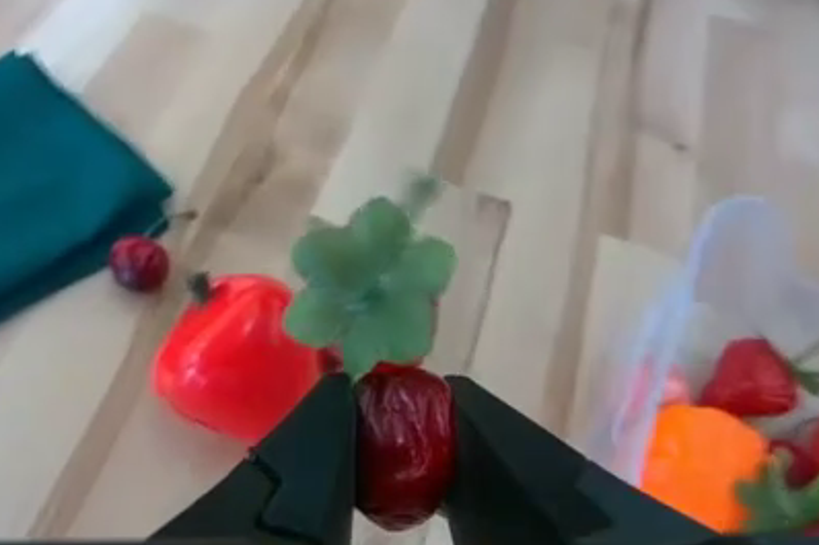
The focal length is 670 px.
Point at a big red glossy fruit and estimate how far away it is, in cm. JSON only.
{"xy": [402, 395], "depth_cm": 9.5}
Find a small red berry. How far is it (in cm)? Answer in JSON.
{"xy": [136, 258], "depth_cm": 26.5}
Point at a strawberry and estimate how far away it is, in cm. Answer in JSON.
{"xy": [760, 377], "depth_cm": 25.9}
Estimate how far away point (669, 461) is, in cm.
22.6
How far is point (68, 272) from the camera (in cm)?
27.5
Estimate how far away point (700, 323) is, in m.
0.30
